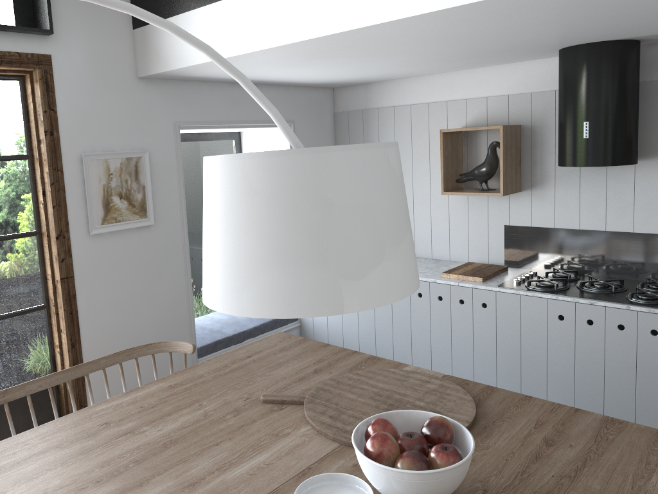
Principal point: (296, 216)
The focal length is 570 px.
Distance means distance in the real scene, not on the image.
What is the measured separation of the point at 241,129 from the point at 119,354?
2.26 metres

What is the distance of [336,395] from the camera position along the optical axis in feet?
6.84

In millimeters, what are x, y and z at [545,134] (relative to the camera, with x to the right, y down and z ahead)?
(1630, -540, 3721)

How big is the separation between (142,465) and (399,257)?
45.9 inches

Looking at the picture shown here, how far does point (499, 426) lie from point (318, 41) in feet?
5.75

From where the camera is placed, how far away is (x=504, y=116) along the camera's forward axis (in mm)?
3891

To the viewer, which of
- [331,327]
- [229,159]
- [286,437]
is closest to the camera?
[229,159]

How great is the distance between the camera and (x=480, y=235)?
412 cm

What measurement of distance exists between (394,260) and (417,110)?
3.51 m

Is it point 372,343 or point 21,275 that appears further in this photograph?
point 372,343

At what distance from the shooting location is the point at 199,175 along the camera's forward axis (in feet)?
15.2

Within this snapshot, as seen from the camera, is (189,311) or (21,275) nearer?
(21,275)

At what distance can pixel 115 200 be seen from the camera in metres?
3.41

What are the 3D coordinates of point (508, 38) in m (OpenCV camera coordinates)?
(1.05, -0.88, 2.82)

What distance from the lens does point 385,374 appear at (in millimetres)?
2247

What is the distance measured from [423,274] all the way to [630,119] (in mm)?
1564

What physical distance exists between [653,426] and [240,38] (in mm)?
2947

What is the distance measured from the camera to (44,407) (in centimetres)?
332

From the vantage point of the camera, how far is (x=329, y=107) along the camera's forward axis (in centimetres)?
485

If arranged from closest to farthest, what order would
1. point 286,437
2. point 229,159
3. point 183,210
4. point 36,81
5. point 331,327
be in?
1. point 229,159
2. point 286,437
3. point 36,81
4. point 183,210
5. point 331,327

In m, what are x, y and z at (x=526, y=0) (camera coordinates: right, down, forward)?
(0.81, -0.77, 2.01)

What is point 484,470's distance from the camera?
1604 mm

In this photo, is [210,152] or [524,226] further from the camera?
[210,152]
